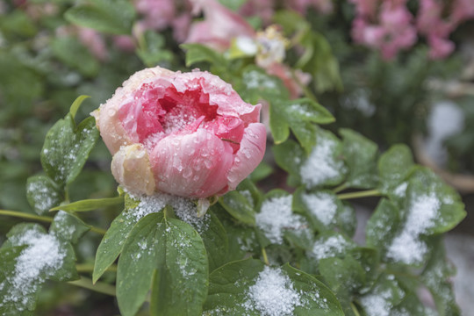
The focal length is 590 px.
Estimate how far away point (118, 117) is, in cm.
31.8
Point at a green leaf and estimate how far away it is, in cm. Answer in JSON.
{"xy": [113, 242], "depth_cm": 31.5}
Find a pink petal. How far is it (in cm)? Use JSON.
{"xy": [191, 164], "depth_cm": 31.1}
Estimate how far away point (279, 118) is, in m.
0.411
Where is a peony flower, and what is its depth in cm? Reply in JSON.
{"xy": [181, 133], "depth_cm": 31.8}
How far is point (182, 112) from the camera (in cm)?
33.9
